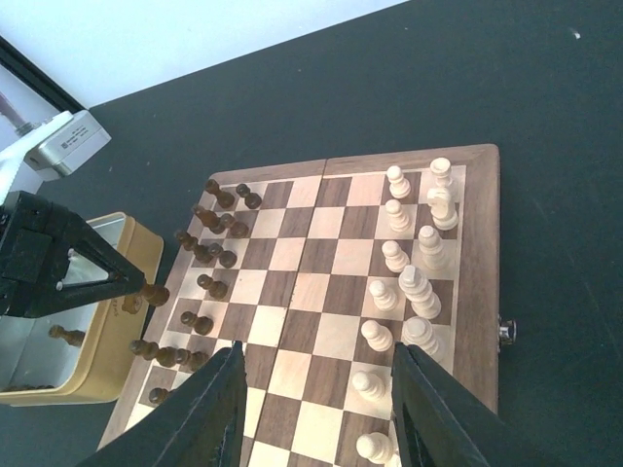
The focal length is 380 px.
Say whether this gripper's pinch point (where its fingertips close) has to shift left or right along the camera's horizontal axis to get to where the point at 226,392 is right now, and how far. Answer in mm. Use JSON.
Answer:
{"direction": "left", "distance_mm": 19}

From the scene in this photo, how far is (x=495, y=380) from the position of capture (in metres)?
0.213

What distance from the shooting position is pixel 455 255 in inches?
10.11

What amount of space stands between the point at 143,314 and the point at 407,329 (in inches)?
11.41

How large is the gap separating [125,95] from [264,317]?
66.0 cm

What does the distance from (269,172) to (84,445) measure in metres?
0.303

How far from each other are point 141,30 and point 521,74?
1.886 feet

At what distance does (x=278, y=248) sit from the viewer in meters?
0.325

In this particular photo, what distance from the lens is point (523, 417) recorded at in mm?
217

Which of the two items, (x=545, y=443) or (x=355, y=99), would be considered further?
(x=355, y=99)

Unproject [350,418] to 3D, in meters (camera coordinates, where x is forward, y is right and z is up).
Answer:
(0.233, 0.027, -0.113)

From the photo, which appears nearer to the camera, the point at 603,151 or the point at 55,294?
the point at 55,294

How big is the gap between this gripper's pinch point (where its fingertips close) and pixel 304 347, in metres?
0.180

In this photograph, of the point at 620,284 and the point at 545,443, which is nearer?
the point at 545,443

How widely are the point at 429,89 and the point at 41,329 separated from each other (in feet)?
1.683

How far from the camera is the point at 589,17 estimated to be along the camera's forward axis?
1.117 feet

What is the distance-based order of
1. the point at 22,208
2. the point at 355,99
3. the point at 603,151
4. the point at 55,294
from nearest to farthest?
the point at 22,208, the point at 55,294, the point at 603,151, the point at 355,99

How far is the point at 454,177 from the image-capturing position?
287mm

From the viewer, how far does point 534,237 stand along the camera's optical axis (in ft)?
0.867

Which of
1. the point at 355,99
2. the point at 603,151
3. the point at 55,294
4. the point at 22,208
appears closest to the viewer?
the point at 22,208

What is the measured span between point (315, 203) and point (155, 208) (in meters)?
0.246

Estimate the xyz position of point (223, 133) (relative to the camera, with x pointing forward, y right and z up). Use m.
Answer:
(0.495, -0.109, 0.131)

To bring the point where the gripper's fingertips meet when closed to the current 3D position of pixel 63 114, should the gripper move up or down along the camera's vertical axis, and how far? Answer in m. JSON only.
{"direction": "up", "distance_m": 0.108}

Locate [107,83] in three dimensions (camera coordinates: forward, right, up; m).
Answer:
(0.734, -0.389, 0.295)

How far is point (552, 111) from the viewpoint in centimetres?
30.8

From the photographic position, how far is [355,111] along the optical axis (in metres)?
0.408

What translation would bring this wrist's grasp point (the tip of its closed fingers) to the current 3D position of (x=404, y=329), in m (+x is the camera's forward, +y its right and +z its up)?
(0.108, 0.049, -0.017)
